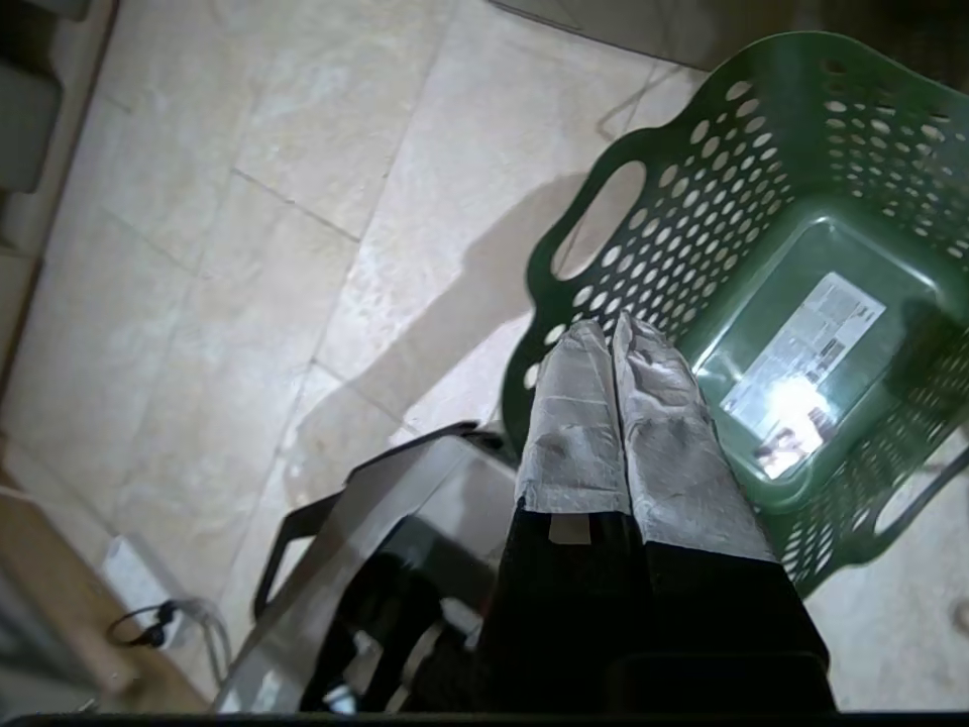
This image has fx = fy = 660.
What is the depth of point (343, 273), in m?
1.073
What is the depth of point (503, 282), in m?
0.940
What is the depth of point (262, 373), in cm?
114.0
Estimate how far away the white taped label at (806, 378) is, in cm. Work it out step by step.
Real span ≈ 19.7 cm
Edges: (758, 439), (871, 297)
Span in pixels = √((871 - 758)² + (439 - 297)²) = 181 px
Distance = focal length · real span / span in pixels = 660 · 19.7 / 181 = 71.8 cm
